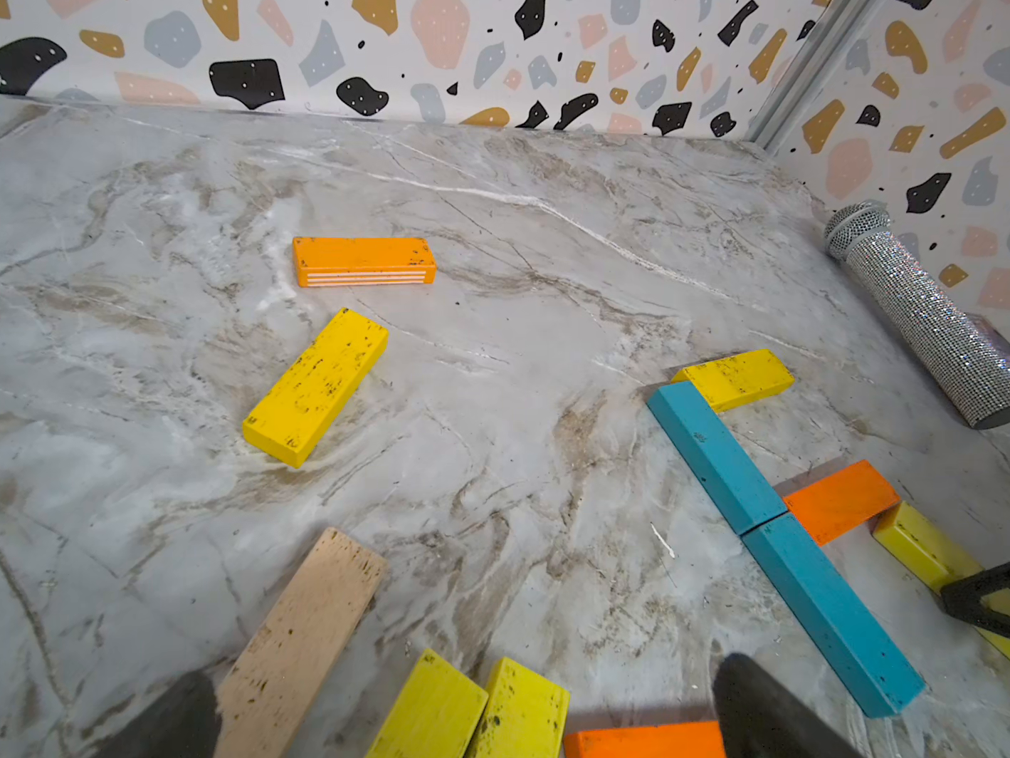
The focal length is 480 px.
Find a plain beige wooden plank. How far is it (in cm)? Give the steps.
Position in the image: (268, 692)
Edge pixels: (244, 651), (318, 691)
Size in the image = √((318 − 244)² + (691 − 651)²) = 84 px
Physical size ≈ 2.9 cm
Distance from the camera = focal length × physical size ÷ size in the image = 480 × 2.9 ÷ 84 = 16.6 cm
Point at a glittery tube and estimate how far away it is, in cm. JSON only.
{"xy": [980, 383], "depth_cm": 36.9}
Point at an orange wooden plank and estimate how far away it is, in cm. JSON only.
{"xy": [833, 505], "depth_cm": 27.5}
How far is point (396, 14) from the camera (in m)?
0.405
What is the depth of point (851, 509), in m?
0.277
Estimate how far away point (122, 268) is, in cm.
26.5
